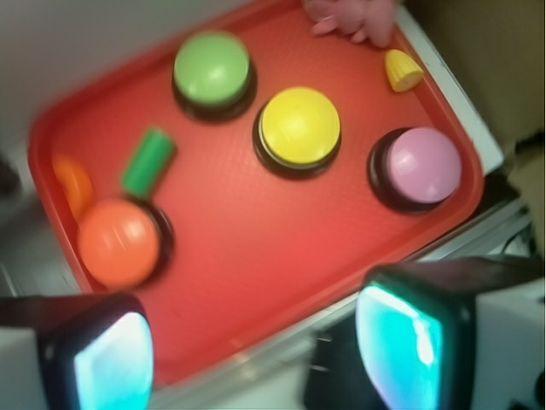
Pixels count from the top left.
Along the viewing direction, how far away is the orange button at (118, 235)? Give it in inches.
Looks like 10.7 in.
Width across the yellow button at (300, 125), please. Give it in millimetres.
82 mm
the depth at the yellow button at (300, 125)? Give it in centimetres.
Estimated at 28.5 cm.
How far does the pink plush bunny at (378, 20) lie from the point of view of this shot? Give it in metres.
I'd estimate 0.304 m.
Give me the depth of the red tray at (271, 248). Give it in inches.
Looks like 12.2 in.
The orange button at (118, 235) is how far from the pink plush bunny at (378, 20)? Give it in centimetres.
Best guess: 36.5 cm.
